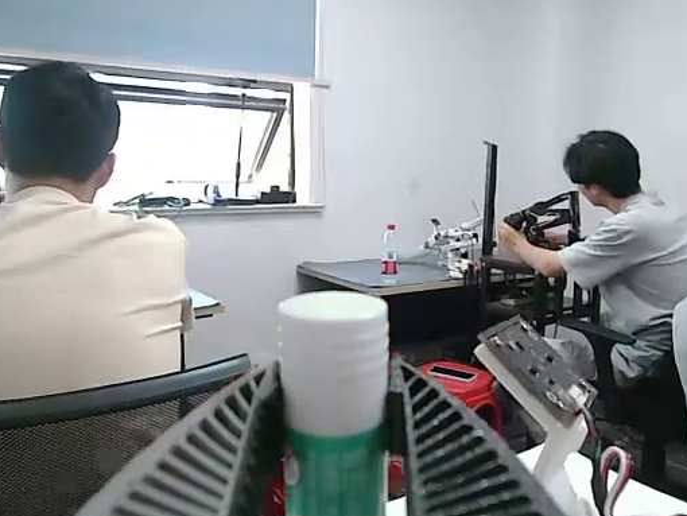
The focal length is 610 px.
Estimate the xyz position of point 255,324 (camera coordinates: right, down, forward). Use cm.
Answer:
(-38.0, 28.4, 261.0)

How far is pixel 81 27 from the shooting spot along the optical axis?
2.108 metres

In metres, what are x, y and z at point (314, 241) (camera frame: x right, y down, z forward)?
(-0.129, -0.072, 2.697)

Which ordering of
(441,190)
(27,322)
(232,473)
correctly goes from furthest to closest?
(441,190), (27,322), (232,473)

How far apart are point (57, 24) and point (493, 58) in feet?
6.618

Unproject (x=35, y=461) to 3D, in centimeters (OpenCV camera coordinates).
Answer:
(-32.9, 21.7, 64.9)

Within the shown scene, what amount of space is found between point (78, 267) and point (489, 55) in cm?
268.0

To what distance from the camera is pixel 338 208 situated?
2.739 m

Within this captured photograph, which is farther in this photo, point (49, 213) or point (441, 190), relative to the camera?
point (441, 190)

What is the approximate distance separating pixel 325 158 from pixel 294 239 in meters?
0.382

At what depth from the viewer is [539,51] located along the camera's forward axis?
320.1 centimetres

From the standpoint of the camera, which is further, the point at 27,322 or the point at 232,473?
the point at 27,322

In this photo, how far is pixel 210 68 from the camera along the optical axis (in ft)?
7.675

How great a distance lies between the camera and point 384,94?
9.182ft

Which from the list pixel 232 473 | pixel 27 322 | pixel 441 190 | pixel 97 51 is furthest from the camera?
pixel 441 190

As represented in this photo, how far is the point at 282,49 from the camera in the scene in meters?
2.473

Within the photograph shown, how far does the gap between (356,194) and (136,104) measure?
1.004 meters

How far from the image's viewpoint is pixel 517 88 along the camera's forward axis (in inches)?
125.12

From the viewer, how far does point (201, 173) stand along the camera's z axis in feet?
8.122

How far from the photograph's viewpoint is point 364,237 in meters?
2.809

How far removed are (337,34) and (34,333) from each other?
85.63 inches

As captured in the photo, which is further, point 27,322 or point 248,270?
point 248,270

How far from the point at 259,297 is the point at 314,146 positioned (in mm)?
700
